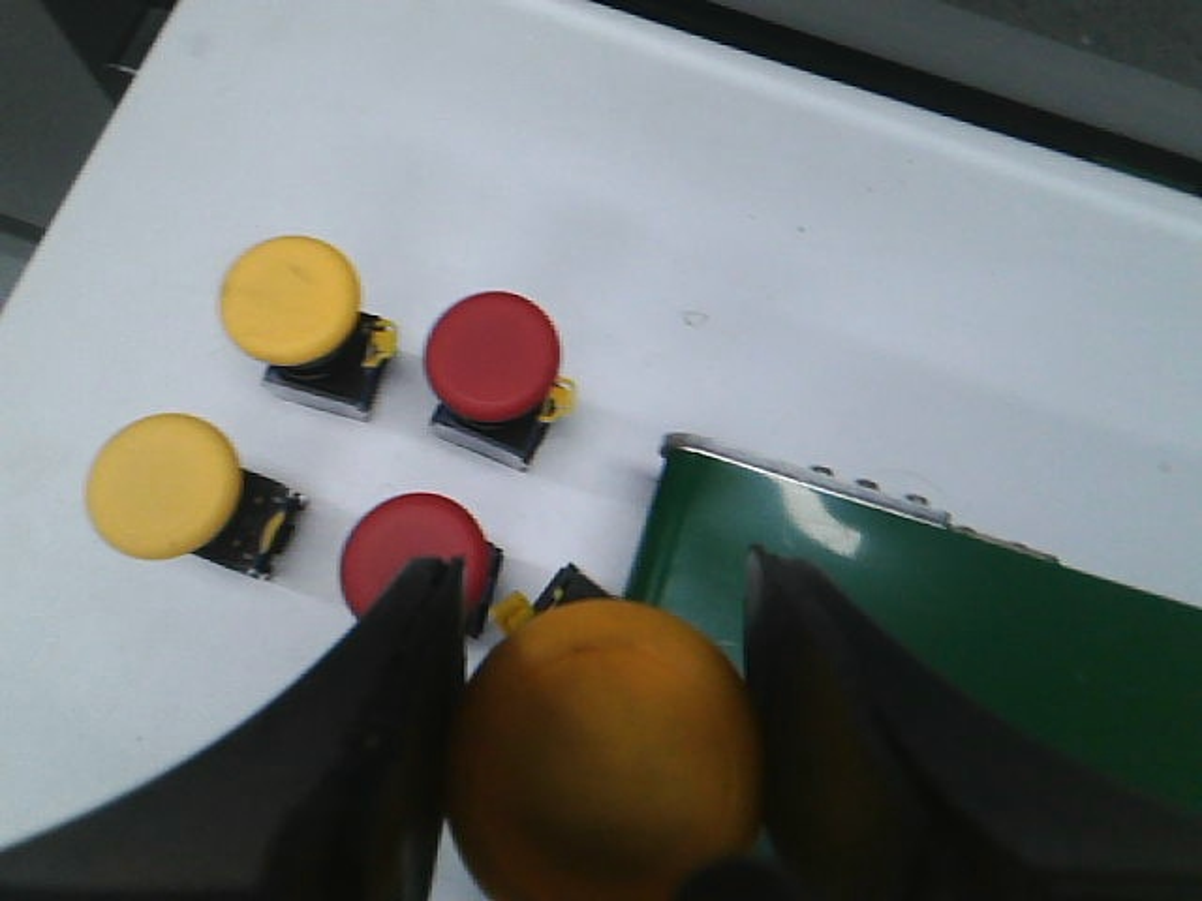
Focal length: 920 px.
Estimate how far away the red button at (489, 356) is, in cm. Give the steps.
Physical span ≈ 3.7 cm
Edge pixels: (425, 356), (558, 356)
Span in pixels = 558 - 425 = 133 px
Distance = focal length * physical span / span in pixels = 920 * 3.7 / 133 = 25.6 cm
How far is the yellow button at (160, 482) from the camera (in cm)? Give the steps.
Physical span ≈ 3.7 cm
Edge pixels: (113, 436), (213, 535)
Span in pixels = sqrt((213 - 113)^2 + (535 - 436)^2) = 141 px
Distance = focal length * physical span / span in pixels = 920 * 3.7 / 141 = 24.1 cm
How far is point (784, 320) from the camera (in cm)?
34.4
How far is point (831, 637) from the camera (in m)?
0.098
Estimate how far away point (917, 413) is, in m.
0.338
